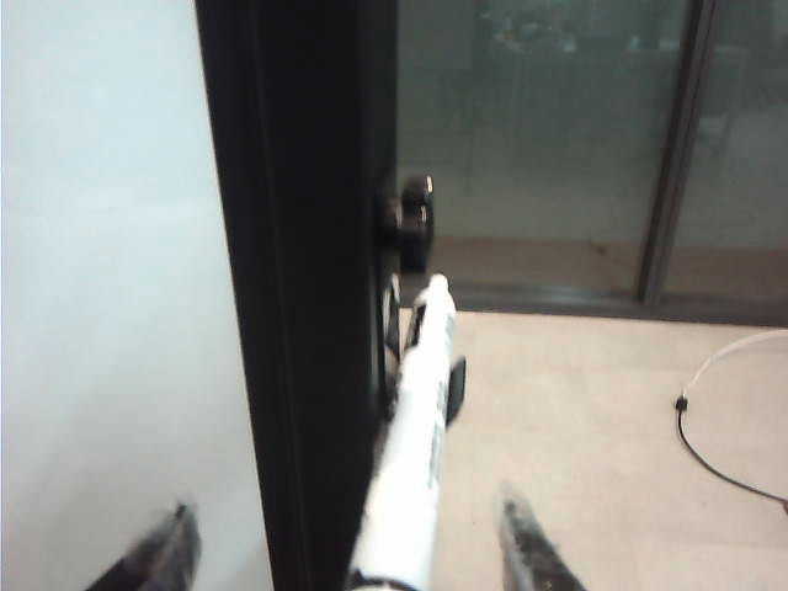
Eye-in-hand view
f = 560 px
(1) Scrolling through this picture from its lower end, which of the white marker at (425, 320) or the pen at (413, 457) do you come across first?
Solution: the pen
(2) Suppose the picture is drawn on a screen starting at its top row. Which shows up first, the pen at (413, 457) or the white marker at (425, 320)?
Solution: the white marker
